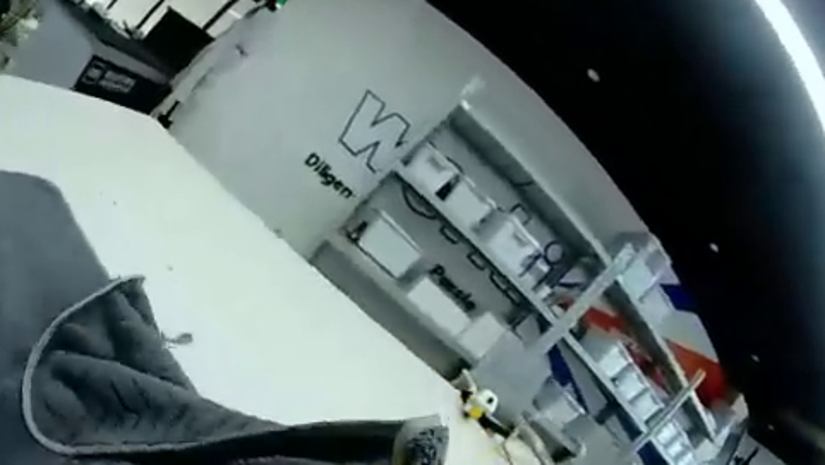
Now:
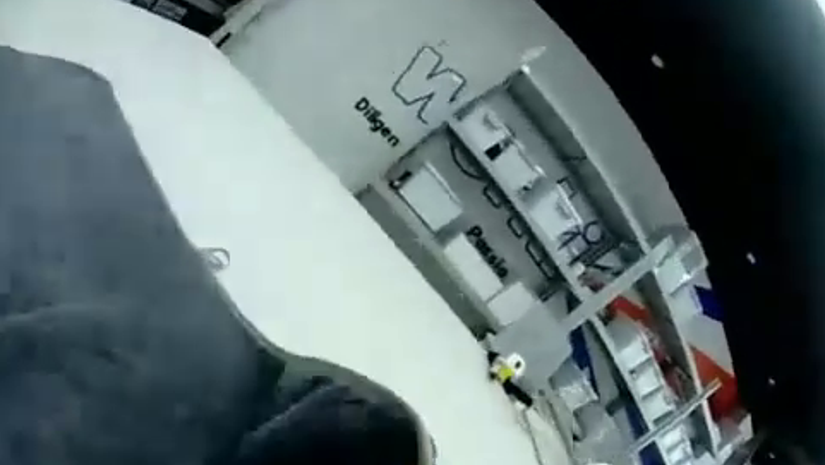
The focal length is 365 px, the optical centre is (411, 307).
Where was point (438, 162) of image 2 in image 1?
[391, 208]
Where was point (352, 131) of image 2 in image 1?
[305, 187]
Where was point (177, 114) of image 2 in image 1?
[133, 223]
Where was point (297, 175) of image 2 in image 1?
[254, 262]
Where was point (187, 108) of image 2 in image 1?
[142, 214]
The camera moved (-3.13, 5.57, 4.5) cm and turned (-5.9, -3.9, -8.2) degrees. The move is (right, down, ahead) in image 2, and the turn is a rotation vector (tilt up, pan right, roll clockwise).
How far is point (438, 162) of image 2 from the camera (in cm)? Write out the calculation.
Same point in image 1: (391, 208)
Lens distortion: too large to triangulate
Depth ≈ 251.8 cm
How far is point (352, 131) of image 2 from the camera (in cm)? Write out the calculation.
Same point in image 1: (305, 187)
Lens distortion: too large to triangulate
Depth ≈ 246.2 cm
